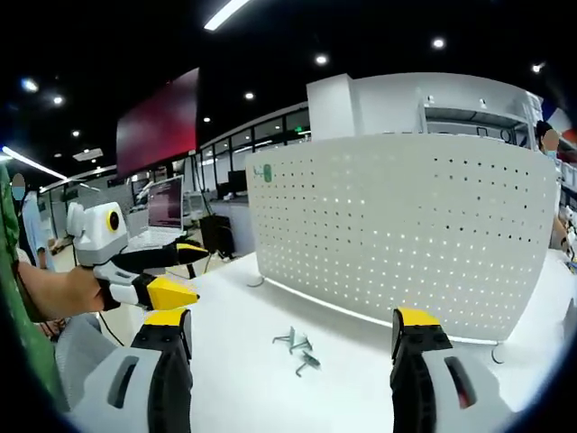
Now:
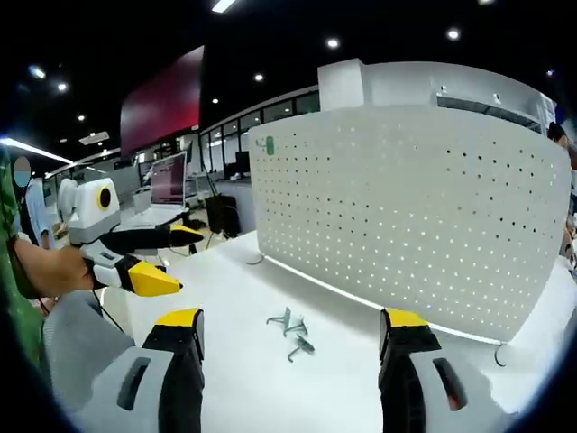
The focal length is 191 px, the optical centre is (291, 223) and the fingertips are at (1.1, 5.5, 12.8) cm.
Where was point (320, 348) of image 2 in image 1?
[325, 363]
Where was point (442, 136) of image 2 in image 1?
[432, 161]
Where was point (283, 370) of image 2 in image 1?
[291, 384]
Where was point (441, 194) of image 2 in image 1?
[433, 215]
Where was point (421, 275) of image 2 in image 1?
[415, 289]
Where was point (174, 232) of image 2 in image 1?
[181, 250]
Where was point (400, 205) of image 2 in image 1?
[394, 228]
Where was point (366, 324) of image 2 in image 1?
[370, 338]
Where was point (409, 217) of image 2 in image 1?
[402, 239]
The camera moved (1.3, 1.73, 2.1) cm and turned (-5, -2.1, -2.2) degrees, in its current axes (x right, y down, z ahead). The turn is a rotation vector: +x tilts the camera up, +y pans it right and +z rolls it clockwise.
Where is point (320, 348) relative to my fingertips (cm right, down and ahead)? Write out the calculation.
Match in image 1: (325, 363)
Lens distortion: too large to triangulate
Depth ≈ 26.2 cm
Right of the camera ≈ 4.7 cm
Down from the camera ≈ 20.5 cm
From the fingertips = (right, down, depth) − fingertips = (4.7, 20.5, 26.2) − (1.1, 5.5, 12.8) = (3.6, 15.0, 13.4) cm
Is that point where the fingertips would close? no
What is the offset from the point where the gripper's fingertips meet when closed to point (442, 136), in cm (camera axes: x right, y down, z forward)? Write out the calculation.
Match in image 1: (432, 161)
Lens distortion: too large to triangulate
Depth ≈ 18.0 cm
Right of the camera ≈ 20.7 cm
Down from the camera ≈ -11.9 cm
From the fingertips = (right, down, depth) − fingertips = (20.7, -11.9, 18.0) − (1.1, 5.5, 12.8) = (19.6, -17.4, 5.2) cm
Is that point where the fingertips would close? no
